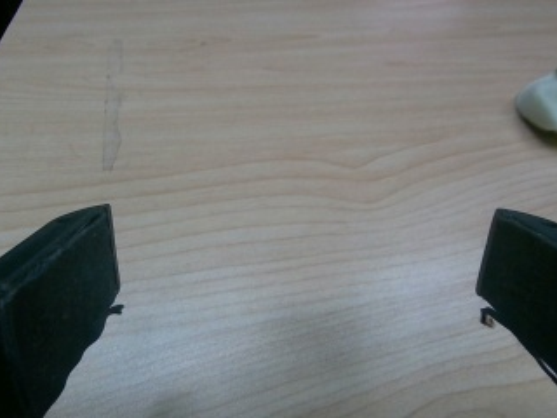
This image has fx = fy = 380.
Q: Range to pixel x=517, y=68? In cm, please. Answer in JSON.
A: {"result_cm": 29.6}
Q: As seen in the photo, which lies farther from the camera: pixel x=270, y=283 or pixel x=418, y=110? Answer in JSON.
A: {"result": "pixel x=418, y=110"}
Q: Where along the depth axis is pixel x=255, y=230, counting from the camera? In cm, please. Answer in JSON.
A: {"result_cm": 15.9}
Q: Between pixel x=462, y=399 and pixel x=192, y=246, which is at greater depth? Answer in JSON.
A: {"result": "pixel x=192, y=246"}
